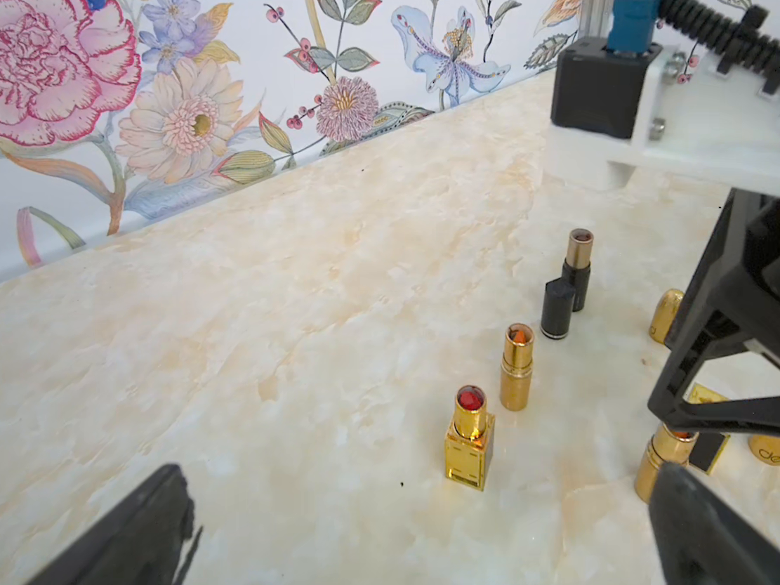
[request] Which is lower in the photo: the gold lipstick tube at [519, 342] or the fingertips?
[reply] The fingertips.
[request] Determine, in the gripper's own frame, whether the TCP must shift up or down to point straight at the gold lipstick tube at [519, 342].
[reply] Down.
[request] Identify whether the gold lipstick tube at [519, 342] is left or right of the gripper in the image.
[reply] Right.
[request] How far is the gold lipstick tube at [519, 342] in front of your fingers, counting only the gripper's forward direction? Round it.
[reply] 16 centimeters.
